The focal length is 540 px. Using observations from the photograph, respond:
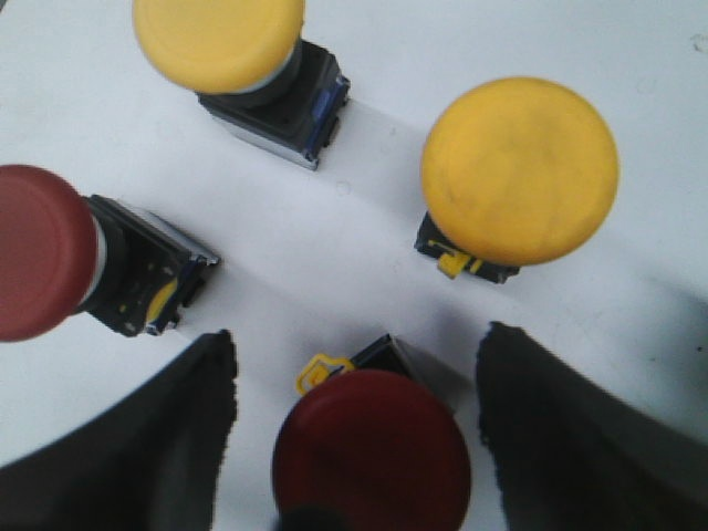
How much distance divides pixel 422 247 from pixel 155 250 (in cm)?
7.6

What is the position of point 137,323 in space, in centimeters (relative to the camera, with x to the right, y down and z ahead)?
(-5.9, 2.3, 14.9)

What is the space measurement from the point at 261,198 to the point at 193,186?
0.025m

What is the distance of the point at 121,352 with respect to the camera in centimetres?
18.9

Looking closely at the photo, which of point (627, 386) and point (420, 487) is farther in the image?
point (627, 386)

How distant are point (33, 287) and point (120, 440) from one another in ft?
0.182

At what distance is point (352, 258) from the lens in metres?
0.184

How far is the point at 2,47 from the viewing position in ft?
0.681

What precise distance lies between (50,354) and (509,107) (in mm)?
173

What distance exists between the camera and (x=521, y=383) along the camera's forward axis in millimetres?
100

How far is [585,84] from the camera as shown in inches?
7.21

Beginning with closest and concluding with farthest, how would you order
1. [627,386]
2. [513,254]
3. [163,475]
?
[163,475]
[513,254]
[627,386]

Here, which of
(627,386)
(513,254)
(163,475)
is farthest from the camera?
(627,386)

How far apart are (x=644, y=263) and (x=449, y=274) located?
0.072 metres

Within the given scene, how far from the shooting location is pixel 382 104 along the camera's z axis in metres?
0.190

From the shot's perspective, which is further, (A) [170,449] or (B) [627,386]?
(B) [627,386]

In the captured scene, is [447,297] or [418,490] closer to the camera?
[418,490]

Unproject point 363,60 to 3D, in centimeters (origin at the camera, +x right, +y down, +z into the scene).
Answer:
(0.3, -6.4, 19.2)

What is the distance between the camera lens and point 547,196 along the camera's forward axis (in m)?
0.105

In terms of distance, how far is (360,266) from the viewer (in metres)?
0.183

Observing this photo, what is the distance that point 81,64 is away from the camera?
0.667ft

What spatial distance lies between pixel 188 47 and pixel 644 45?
0.150 metres

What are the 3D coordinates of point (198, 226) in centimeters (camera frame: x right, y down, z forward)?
(-5.5, -0.5, 19.1)
